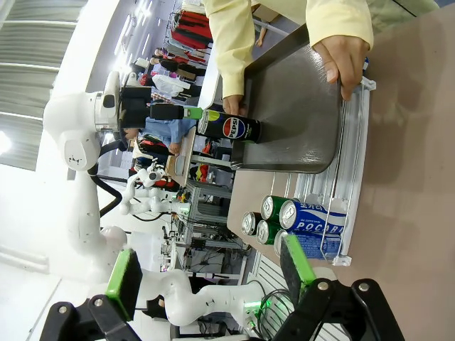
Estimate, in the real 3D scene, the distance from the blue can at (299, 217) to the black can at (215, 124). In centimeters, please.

As the crow flies, the blue can at (299, 217) to the black can at (215, 124) is 25.8 cm.

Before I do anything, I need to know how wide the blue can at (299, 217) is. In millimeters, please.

Width-wise, the blue can at (299, 217) comes in at 50 mm.

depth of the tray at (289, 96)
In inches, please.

Measured from the camera, the tray at (289, 96) is 19.6 in away.

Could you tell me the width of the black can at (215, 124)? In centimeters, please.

A gripper closing on the black can at (215, 124) needs an opening of about 5.2 cm.

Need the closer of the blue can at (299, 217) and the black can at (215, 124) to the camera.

Of the black can at (215, 124) and the blue can at (299, 217), the one nearer the lens is the blue can.

